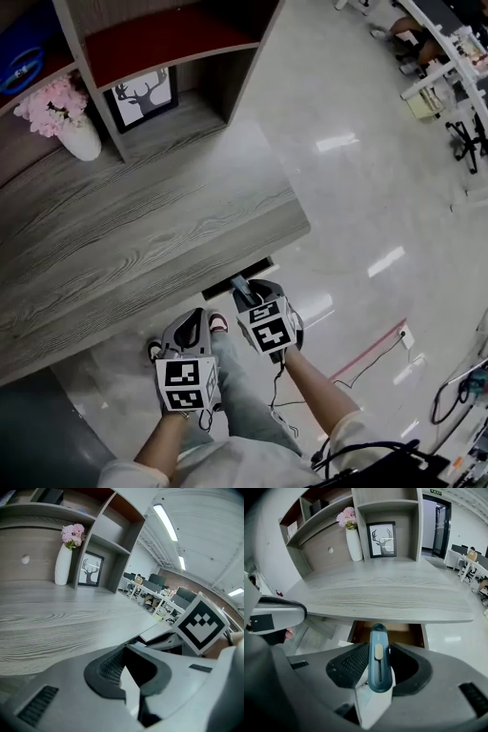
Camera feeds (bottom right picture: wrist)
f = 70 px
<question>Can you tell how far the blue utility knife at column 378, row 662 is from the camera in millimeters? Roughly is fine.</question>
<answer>98</answer>
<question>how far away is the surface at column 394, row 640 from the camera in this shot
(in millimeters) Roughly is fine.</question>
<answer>185</answer>
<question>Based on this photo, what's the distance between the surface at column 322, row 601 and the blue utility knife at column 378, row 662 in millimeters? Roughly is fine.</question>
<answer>179</answer>
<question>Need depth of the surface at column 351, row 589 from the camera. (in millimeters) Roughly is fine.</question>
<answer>176</answer>
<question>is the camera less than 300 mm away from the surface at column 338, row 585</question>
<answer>Yes</answer>
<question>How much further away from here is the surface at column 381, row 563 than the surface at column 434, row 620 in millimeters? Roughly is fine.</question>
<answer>194</answer>
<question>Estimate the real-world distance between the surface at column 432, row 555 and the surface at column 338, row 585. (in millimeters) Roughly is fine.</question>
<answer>3610</answer>
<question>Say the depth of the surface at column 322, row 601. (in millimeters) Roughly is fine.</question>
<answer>173</answer>
